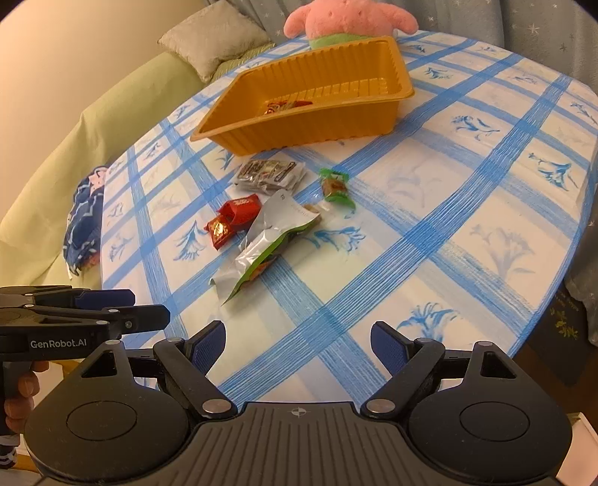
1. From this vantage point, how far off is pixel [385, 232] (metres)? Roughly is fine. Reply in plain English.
Pixel [385, 232] lies at roughly 0.23 m from the camera.
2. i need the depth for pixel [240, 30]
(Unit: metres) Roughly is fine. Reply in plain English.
The range from the camera to pixel [240, 30] is 1.02 m.
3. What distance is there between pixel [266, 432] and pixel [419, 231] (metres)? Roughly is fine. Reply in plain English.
The estimated distance from pixel [419, 231] to pixel [266, 432] is 0.21 m.
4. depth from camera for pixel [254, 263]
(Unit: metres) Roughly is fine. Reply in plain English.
Pixel [254, 263] lies at roughly 0.23 m from the camera.
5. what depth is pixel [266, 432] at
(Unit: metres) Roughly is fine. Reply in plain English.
The camera sees pixel [266, 432] at a depth of 0.05 m.
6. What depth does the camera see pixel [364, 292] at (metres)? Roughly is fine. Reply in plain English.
The z-distance from the camera to pixel [364, 292] is 0.21 m.
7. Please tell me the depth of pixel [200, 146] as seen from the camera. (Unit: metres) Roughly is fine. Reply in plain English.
The range from the camera to pixel [200, 146] is 0.43 m.
